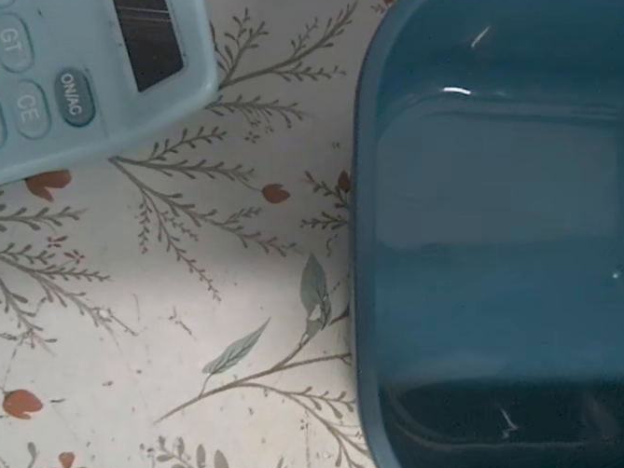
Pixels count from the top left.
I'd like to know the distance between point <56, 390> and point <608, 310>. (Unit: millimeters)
roughly 211 millimeters
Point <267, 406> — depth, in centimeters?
roughly 22.4 centimeters
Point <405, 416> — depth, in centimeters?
roughly 22.6 centimeters
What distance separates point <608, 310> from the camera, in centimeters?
roughly 24.6 centimeters
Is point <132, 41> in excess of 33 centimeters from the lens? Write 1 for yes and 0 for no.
0
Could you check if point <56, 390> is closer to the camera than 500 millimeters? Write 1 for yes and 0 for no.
1
